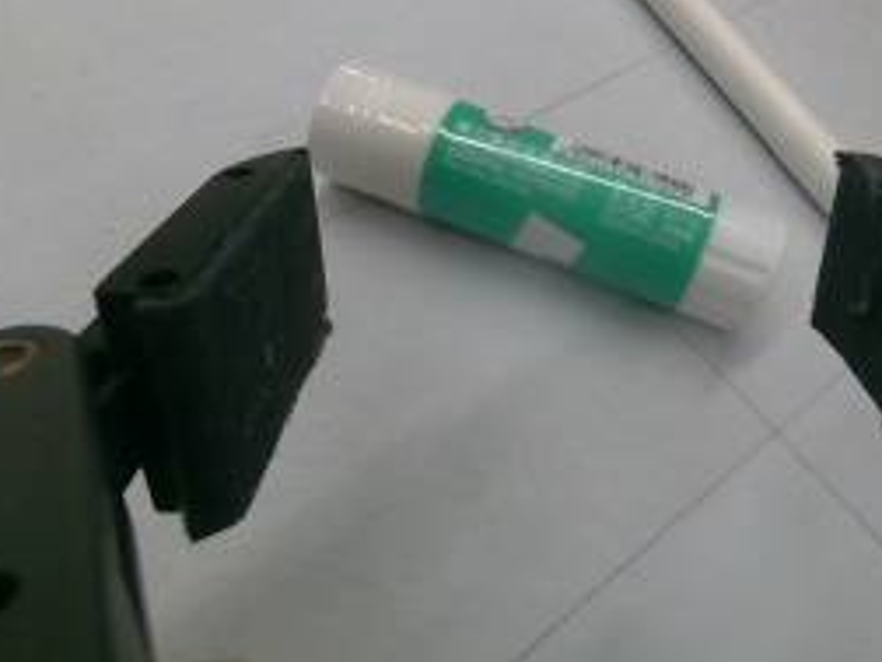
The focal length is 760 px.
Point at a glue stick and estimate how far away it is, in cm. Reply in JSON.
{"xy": [544, 197], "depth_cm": 14.7}
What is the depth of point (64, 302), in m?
0.148
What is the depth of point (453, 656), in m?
0.121
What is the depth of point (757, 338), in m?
0.160
